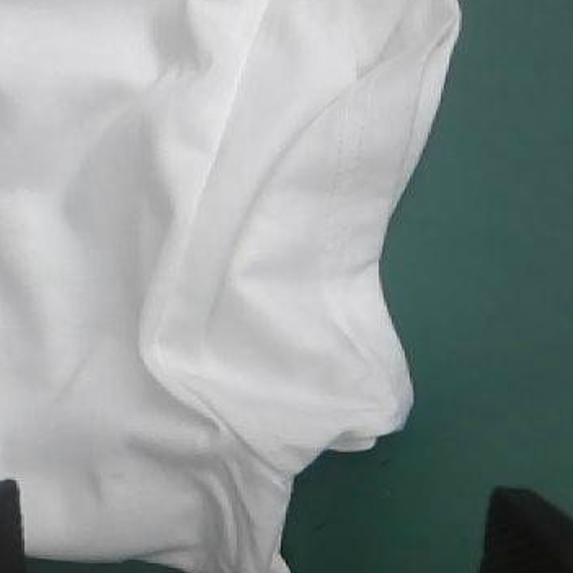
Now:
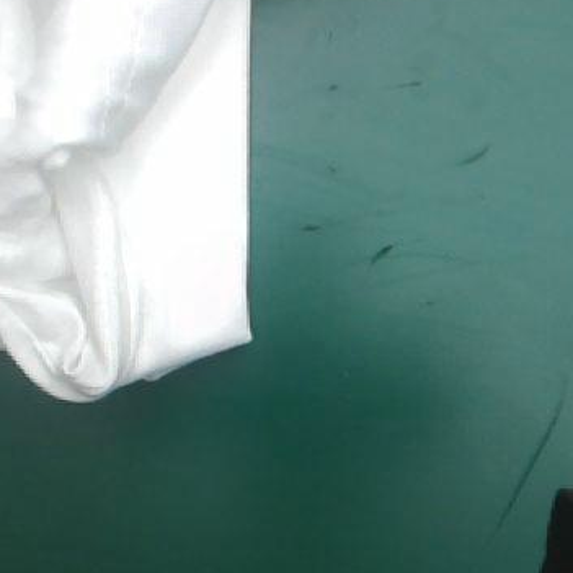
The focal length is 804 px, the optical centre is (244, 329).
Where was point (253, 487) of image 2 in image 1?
out of view
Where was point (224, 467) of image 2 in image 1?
out of view
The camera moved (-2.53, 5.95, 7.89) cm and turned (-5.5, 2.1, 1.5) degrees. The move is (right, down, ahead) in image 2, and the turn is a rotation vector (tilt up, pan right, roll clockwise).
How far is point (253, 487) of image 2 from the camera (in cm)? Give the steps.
Same point in image 1: out of view, so can't triangulate
Depth ≈ 21.1 cm
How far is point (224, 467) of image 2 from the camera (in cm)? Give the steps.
Same point in image 1: out of view, so can't triangulate
Depth ≈ 21.1 cm
